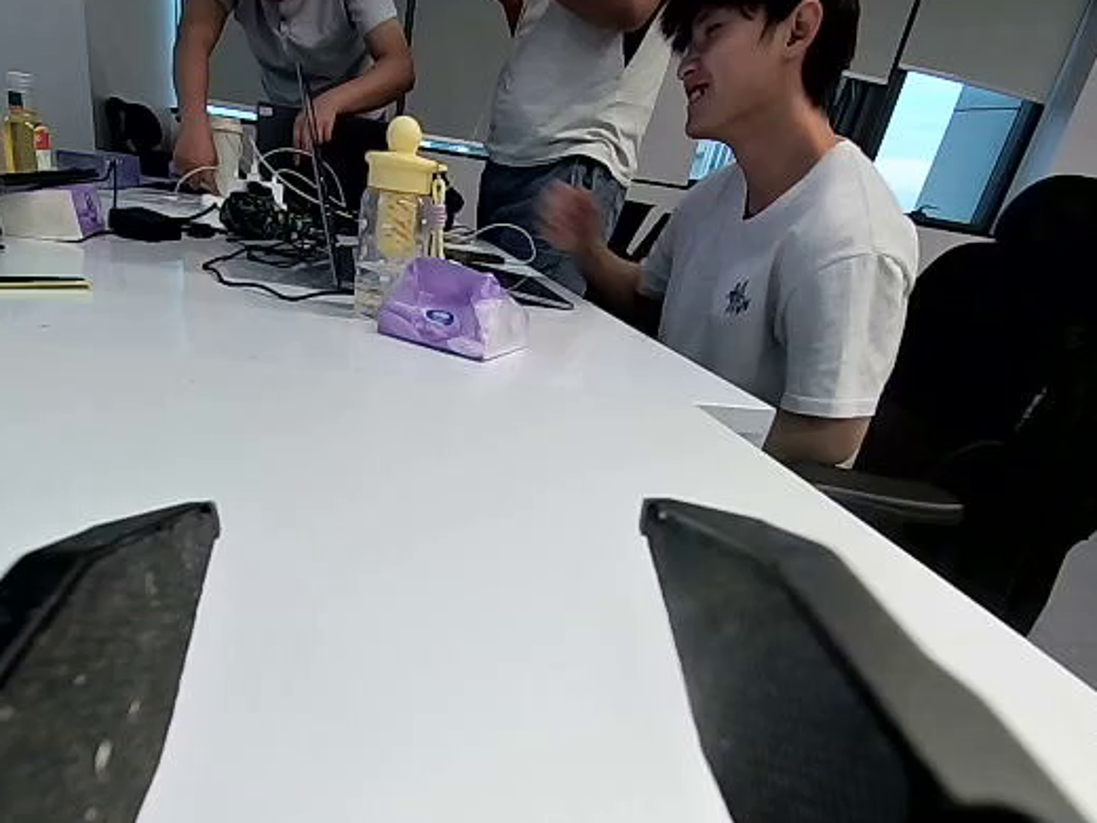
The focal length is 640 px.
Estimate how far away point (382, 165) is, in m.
0.604
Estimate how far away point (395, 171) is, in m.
0.605
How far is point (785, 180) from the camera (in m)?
0.784
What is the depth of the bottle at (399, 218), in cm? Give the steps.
Real size ≈ 6.5 cm
Opposite edges: (362, 213), (427, 222)
Apparent size = sqrt((427 - 362)^2 + (222 - 213)^2) = 66 px
Distance = focal length * real size / apparent size = 640 * 6.5 / 66 = 63.0 cm
